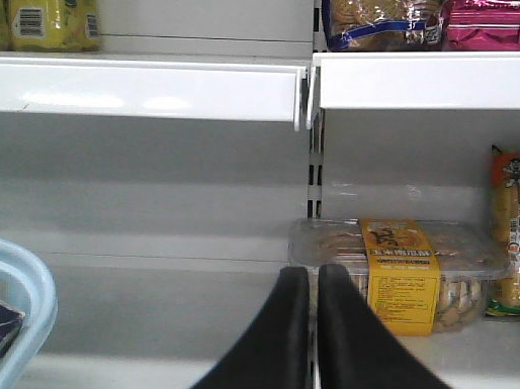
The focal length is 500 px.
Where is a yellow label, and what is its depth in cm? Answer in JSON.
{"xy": [404, 264], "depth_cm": 52.3}
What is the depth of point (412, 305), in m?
0.530
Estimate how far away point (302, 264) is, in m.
0.534
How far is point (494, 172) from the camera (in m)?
0.625
